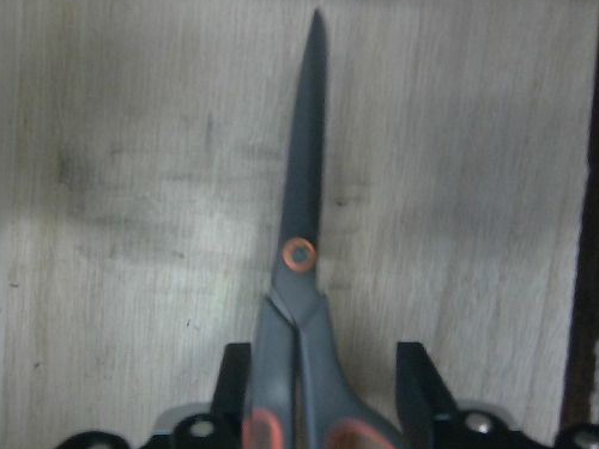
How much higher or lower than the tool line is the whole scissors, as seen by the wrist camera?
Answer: Up by 1.1 cm
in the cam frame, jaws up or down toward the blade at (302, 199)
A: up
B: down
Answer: A
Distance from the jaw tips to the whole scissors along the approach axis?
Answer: 1.6 cm
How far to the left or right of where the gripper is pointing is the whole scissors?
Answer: Left by 0.8 cm
